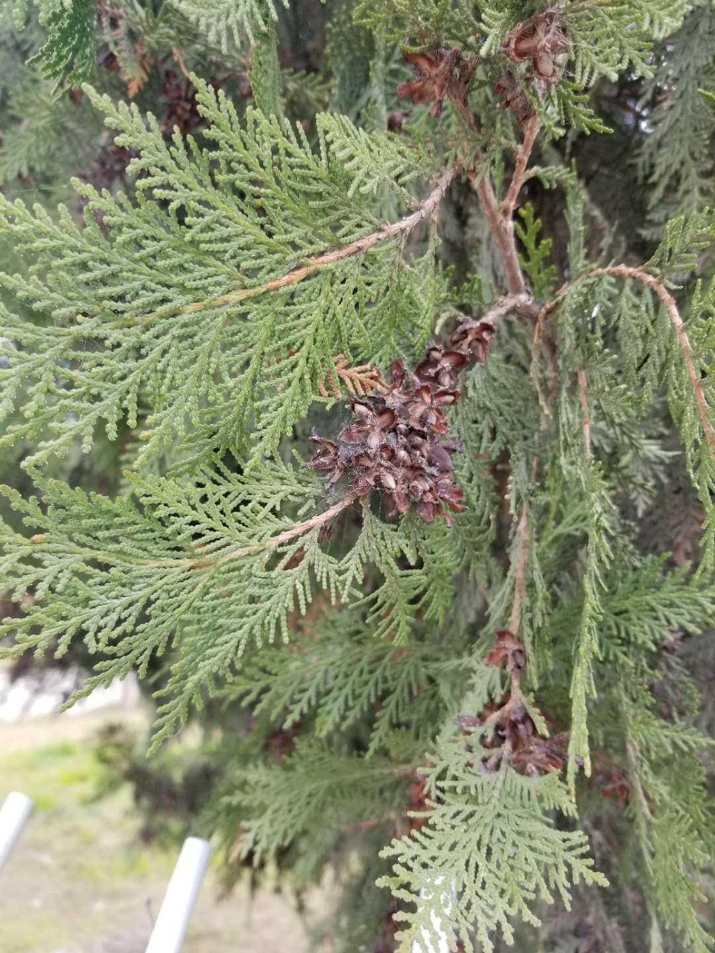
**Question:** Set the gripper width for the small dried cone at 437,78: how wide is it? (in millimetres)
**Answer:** 21mm

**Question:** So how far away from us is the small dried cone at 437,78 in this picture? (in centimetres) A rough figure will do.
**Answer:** 35cm

